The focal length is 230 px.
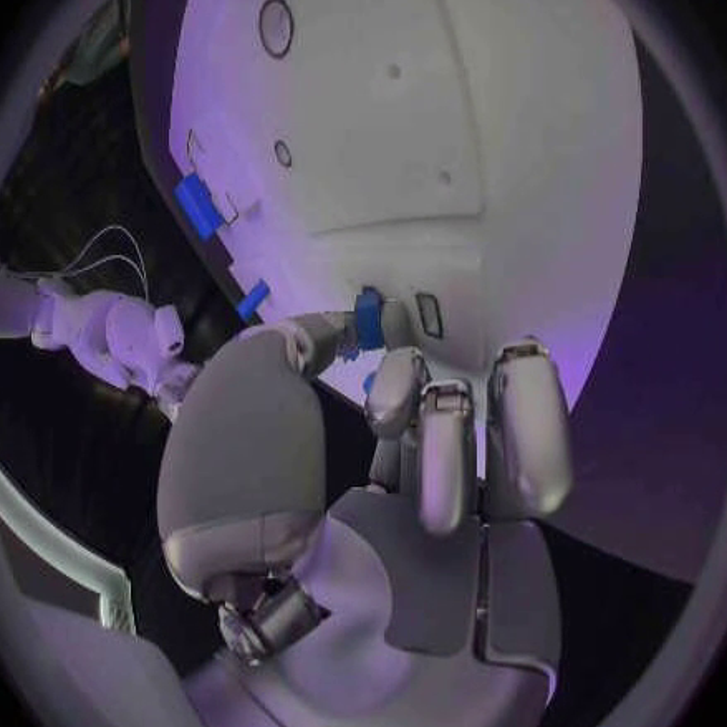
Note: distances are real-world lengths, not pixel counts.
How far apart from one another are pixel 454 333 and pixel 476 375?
26mm

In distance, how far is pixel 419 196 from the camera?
7.2cm

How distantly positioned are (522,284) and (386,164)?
0.062m

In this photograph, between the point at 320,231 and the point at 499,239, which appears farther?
the point at 320,231

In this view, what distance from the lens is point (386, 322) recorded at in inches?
4.68

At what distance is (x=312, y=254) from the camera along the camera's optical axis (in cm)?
15.2

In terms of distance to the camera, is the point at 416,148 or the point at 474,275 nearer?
the point at 416,148

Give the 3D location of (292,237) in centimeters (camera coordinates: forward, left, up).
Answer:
(15.7, 5.4, 7.7)

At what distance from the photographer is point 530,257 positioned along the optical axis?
63 mm

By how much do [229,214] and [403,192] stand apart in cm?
15.3

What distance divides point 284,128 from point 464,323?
0.118 metres

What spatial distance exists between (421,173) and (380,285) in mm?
61

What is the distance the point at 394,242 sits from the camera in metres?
0.099

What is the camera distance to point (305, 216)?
0.119 meters

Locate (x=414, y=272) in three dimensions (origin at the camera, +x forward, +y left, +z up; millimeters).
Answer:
(100, -24, 34)

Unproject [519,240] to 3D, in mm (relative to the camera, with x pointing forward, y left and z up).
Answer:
(63, -54, 34)

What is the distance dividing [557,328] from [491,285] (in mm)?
32

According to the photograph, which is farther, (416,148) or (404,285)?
(404,285)

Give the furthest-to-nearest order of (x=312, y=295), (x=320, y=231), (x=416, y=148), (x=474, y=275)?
1. (x=312, y=295)
2. (x=320, y=231)
3. (x=474, y=275)
4. (x=416, y=148)

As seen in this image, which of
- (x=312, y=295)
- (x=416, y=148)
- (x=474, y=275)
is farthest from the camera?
(x=312, y=295)

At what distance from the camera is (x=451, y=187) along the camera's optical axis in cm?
6.3

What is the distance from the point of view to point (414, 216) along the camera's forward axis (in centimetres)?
7.9

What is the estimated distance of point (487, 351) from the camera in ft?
0.338
